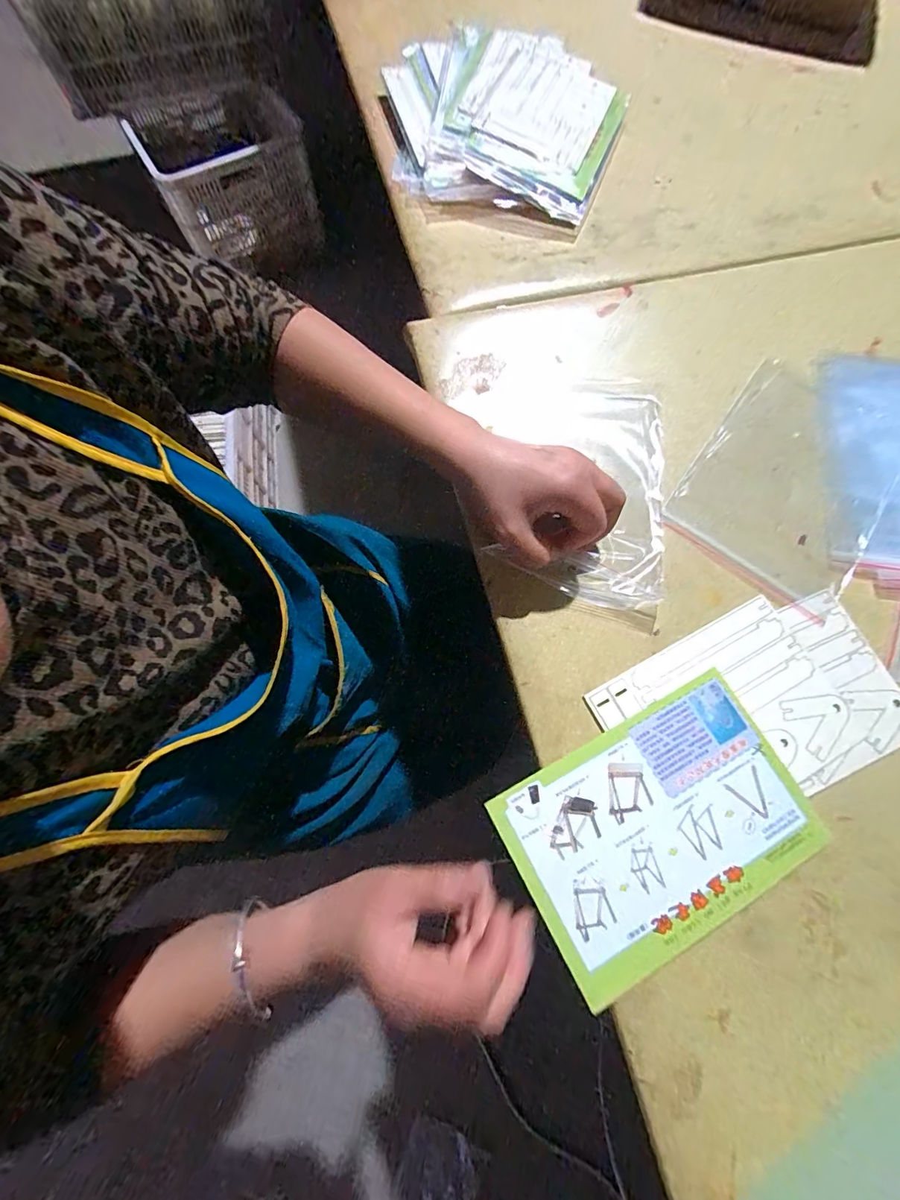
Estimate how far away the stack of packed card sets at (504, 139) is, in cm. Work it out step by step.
Endpoints: (386, 100), (627, 100)
Real size ≈ 29.0 cm
Apparent size = 627 − 386 = 241 px
Focal length ≈ 440 px
Distance = focal length × real size / apparent size = 440 × 29.0 / 241 = 52.9 cm
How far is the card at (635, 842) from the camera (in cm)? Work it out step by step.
Endpoints: (541, 919), (789, 772)
Real size ≈ 20.7 cm
Apparent size = √((789 − 541)² + (919 − 772)²) = 288 px
Distance = focal length × real size / apparent size = 440 × 20.7 / 288 = 31.6 cm
